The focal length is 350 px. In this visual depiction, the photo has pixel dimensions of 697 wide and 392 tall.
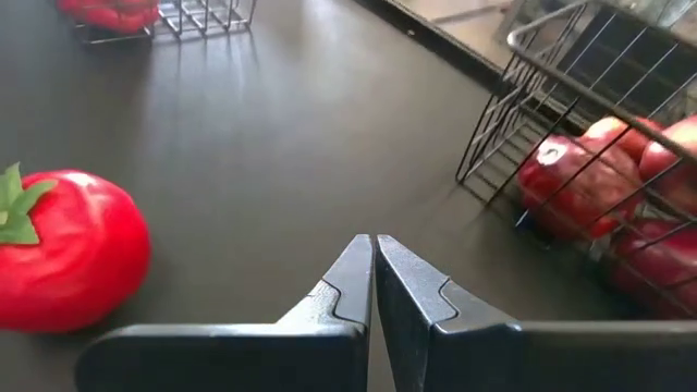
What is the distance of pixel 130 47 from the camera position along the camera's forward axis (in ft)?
1.028

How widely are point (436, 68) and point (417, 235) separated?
25.8 cm

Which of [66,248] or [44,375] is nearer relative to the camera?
[66,248]

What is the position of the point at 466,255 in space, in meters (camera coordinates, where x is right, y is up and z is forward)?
(0.087, -0.046, 0.259)

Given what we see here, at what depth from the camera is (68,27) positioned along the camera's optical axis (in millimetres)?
310

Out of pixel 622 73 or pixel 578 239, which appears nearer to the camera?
pixel 578 239

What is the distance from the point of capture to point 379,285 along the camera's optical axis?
9.7 cm

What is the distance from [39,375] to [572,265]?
0.338 metres

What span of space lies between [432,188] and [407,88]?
14.2 centimetres

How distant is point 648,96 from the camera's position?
33.9cm

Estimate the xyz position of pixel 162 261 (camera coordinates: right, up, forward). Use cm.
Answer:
(-10.4, -3.9, 19.9)

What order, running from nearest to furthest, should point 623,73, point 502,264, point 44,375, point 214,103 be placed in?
point 44,375 < point 502,264 < point 214,103 < point 623,73

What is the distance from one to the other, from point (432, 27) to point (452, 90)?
122 mm

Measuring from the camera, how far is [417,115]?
355 millimetres

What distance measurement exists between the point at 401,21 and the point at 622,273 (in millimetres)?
393

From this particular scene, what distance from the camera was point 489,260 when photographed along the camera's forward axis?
261 mm

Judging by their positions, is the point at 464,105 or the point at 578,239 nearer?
the point at 578,239

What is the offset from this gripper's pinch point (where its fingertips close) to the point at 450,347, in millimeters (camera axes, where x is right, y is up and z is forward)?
(4, -4, -58)

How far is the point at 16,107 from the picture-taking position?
9.53 inches

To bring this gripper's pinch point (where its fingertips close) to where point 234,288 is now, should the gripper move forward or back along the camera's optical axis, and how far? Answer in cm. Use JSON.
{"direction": "forward", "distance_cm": 9.2}

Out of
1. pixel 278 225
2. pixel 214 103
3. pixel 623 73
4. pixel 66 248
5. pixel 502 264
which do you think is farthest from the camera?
pixel 623 73

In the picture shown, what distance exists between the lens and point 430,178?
0.990ft

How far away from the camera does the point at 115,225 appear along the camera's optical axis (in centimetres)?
14.7

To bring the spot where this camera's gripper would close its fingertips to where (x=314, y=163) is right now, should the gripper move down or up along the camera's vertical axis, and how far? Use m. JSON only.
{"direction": "up", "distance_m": 0.041}

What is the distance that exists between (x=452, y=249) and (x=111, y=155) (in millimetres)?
245

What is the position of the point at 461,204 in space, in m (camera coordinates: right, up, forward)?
(0.093, -0.009, 0.290)

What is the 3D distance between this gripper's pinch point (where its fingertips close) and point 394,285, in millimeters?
29
